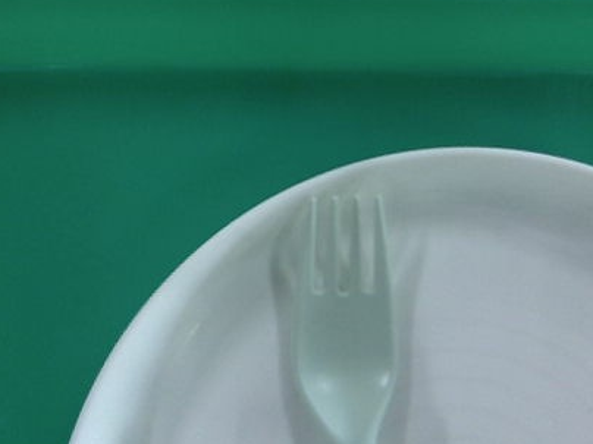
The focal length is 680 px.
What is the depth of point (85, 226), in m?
0.18
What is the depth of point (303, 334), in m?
0.16
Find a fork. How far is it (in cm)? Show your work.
Location: (344, 331)
Endpoints: (296, 354), (396, 350)
Apparent size = √((396 - 296)² + (354 - 350)²) = 100 px
Physical size ≈ 2.4 cm
Depth = focal length × physical size / apparent size = 680 × 2.4 / 100 = 16.3 cm
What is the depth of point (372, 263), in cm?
16.3
